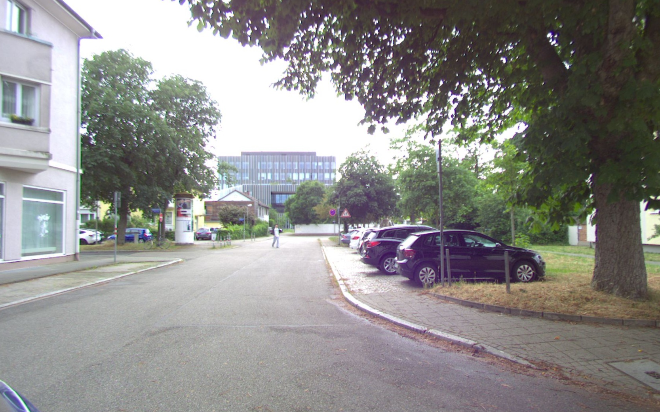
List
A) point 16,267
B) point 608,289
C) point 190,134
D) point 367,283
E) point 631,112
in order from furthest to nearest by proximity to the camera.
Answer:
1. point 190,134
2. point 16,267
3. point 367,283
4. point 608,289
5. point 631,112

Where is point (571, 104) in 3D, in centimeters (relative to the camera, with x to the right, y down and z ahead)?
(335, -136, 541)

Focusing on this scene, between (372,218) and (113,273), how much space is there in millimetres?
33234

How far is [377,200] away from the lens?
114 ft

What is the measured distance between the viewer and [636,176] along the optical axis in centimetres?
525

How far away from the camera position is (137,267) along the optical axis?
52.0 ft

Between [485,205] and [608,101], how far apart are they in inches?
1133

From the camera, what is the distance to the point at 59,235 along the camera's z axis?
1682 centimetres

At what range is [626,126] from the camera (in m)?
5.69

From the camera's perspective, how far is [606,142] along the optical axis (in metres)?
6.26

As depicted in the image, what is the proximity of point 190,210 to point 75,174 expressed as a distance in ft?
47.2

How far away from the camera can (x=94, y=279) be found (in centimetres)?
1232

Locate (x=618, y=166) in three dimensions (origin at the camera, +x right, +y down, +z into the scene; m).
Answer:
(4.23, -0.57, 5.69)

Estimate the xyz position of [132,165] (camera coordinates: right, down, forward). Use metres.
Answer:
(-15.28, -3.02, 31.18)

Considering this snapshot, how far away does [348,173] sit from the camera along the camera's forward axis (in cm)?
3510

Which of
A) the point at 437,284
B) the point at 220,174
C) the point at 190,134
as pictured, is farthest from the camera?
the point at 220,174

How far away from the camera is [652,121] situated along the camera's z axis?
17.0 ft

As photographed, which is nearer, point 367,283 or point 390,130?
point 390,130

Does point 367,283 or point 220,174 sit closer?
point 367,283

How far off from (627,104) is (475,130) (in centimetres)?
608

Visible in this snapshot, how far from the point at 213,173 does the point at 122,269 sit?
72.0 ft

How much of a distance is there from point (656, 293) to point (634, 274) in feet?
1.50

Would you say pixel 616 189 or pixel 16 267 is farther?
pixel 16 267
